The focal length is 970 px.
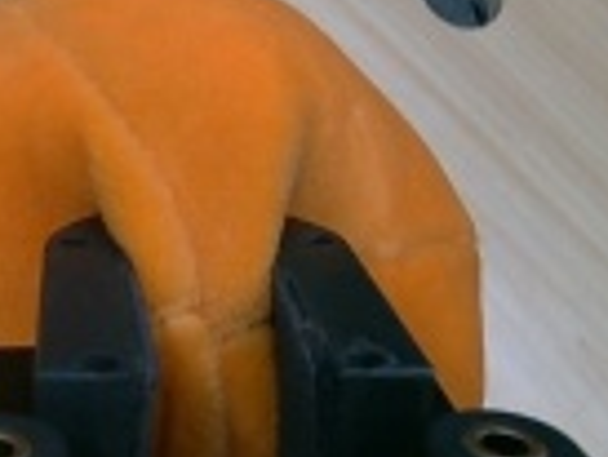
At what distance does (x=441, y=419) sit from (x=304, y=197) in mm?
44

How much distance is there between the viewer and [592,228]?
1.784ft

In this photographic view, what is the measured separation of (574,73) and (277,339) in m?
0.51

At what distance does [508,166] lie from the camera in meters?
0.54

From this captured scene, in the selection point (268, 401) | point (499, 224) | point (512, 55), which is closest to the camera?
point (268, 401)

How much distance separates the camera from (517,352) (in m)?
0.51

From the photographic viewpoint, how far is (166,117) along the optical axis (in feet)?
0.33

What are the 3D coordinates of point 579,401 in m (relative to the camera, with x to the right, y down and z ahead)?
(0.131, 0.085, 0.511)

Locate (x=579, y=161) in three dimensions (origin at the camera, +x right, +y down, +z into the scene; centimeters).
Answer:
(14.2, -3.6, 55.4)

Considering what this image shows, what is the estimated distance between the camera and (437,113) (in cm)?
53.6

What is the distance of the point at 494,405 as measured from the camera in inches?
19.53

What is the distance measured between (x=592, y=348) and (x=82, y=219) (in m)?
0.45

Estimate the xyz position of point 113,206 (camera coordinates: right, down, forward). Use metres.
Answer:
(-0.019, -0.002, 0.095)

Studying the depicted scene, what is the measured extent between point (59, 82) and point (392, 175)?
5.2 cm

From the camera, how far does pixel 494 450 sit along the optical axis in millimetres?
77

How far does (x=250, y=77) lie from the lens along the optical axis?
0.367 feet

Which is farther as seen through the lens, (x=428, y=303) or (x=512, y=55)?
(x=512, y=55)

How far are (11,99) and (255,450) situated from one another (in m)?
0.05

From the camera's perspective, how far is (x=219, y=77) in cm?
11.0

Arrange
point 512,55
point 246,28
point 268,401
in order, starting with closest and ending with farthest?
point 268,401 < point 246,28 < point 512,55
